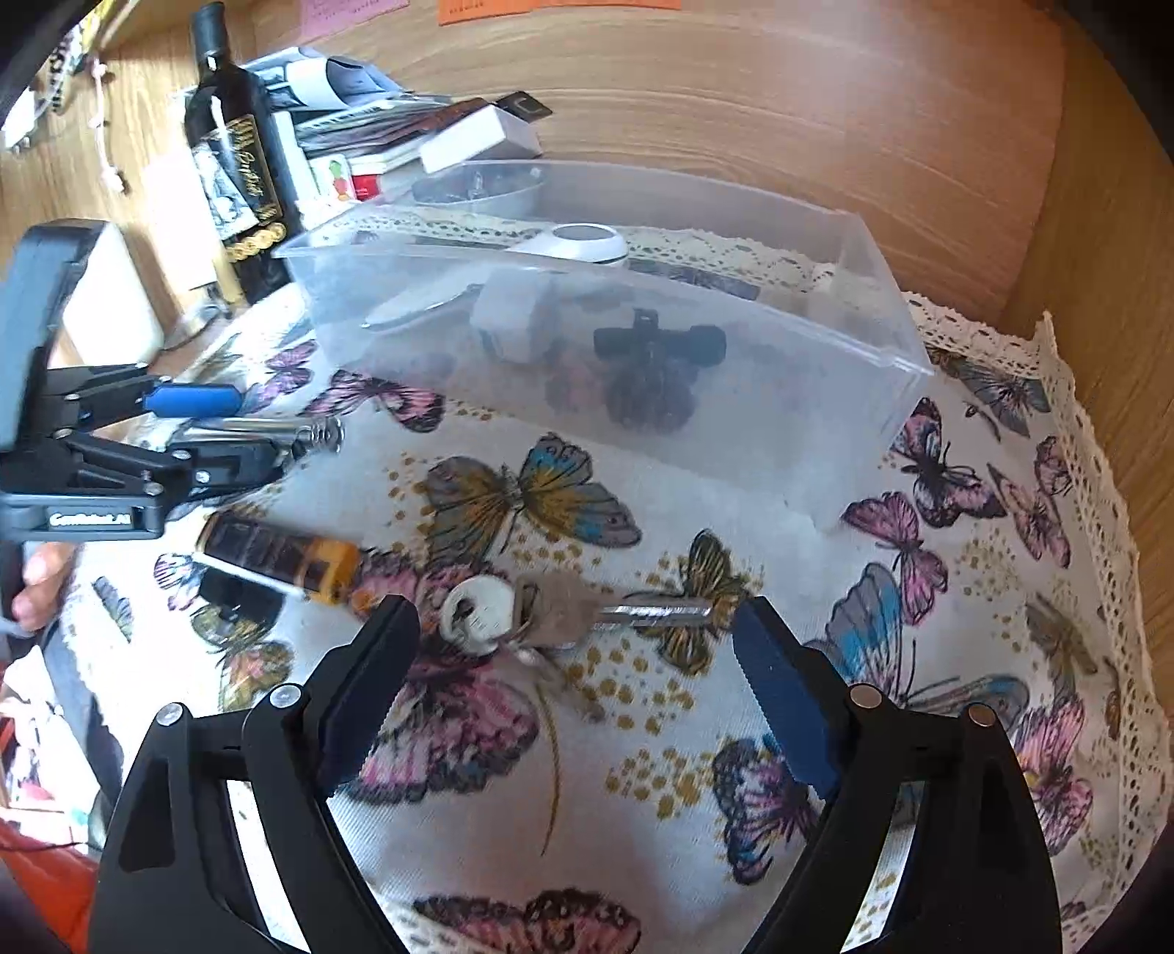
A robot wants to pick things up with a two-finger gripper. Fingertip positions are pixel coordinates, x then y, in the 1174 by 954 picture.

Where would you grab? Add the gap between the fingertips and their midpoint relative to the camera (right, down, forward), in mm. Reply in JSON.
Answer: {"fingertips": [[242, 614], [289, 509]], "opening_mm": 46, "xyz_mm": [-116, 27, 139]}

